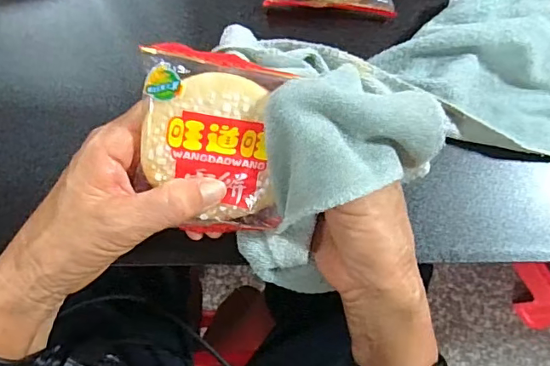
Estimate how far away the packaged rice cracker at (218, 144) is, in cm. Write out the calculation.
Opposite edges: (215, 52), (215, 232)
Real size ≈ 9.3 cm
Size in the image = 232 − 52 = 180 px
Focal length ≈ 490 px
Distance = focal length × real size ÷ size in the image = 490 × 9.3 ÷ 180 = 25.3 cm
